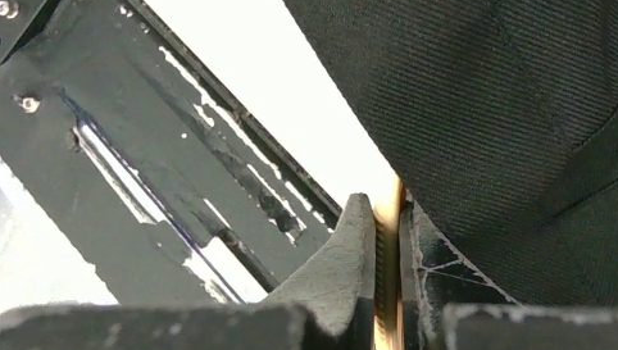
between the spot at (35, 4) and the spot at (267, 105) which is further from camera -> The spot at (35, 4), it's more distant.
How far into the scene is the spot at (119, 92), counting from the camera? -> About 31.0 centimetres from the camera.
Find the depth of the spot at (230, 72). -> I'd estimate 28.6 centimetres.
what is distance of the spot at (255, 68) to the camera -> It's 28.0 centimetres away.
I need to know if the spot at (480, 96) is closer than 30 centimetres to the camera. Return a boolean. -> true
